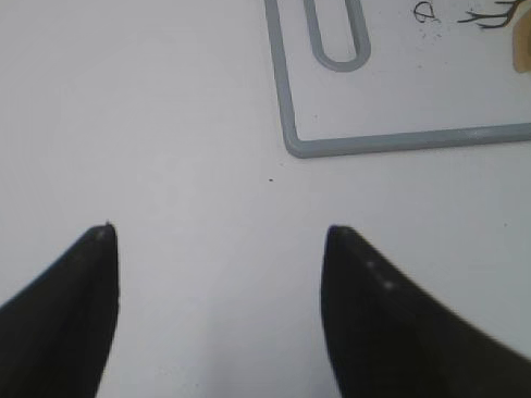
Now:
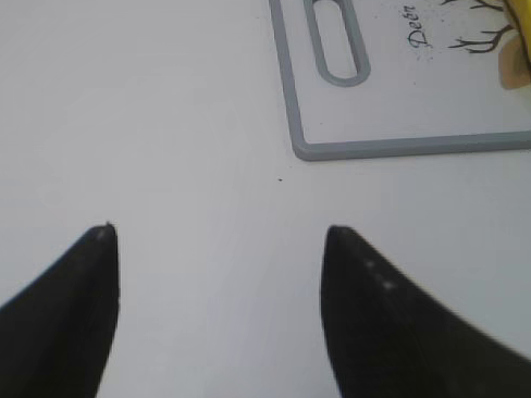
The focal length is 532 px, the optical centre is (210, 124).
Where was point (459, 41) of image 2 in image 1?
[470, 15]
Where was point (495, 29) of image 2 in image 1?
out of view
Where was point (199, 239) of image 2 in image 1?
[185, 249]
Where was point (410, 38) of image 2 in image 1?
[416, 11]
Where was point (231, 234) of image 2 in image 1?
[218, 242]
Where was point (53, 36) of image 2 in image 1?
[18, 10]
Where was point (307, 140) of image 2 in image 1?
[300, 137]
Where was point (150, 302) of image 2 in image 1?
[135, 320]
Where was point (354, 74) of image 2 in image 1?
[353, 56]
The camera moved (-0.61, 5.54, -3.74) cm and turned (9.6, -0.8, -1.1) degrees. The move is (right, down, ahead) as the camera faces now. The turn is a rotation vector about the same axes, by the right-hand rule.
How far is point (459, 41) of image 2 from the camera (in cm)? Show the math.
Same point in image 1: (470, 15)
Lens distortion: small
With the camera's turn undone = (470, 15) rotated by (-9.6, 0.8, 1.1) degrees = (475, 110)
Parallax in y = 110 − 41 = 69 px
Pixels from centre = 110 − 124 = -14 px
Depth = (focal length × move down − pixels from centre × move ahead) / parallax = (532 × 5.54 − (-14) × (-3.74)) / 69 = (2947.28 − 52.36) / 69 = 2894.92 / 69 = 42.0 cm
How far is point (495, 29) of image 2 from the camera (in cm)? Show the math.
Same point in image 1: out of view, so can't triangulate
Depth ≈ 42.8 cm
